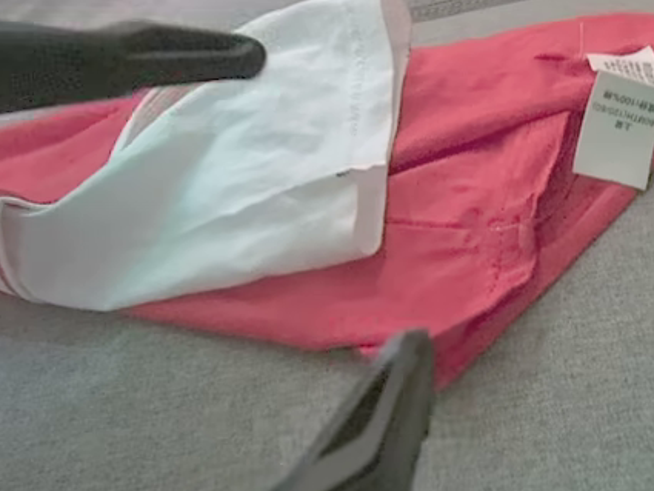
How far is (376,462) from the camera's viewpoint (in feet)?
0.282

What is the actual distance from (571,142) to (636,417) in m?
0.101

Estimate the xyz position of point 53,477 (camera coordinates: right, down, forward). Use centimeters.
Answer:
(-6.9, 6.1, 22.6)

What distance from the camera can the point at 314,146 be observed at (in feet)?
0.847

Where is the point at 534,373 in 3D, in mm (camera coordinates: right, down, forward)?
(52, 33, 189)

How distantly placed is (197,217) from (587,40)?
0.472 feet

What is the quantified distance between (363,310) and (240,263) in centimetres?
4.4

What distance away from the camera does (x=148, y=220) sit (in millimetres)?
270

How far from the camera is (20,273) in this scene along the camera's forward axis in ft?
0.936

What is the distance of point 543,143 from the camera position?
0.759 ft

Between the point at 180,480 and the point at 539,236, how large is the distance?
0.381 feet

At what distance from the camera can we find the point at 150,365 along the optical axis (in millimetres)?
247

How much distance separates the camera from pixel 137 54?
20.3 centimetres

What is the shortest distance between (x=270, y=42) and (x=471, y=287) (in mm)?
134

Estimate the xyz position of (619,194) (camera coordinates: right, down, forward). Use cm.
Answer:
(8.9, -1.7, 22.5)

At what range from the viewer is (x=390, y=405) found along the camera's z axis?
0.093 meters

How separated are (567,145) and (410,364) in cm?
15.6

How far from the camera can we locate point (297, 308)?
0.226m
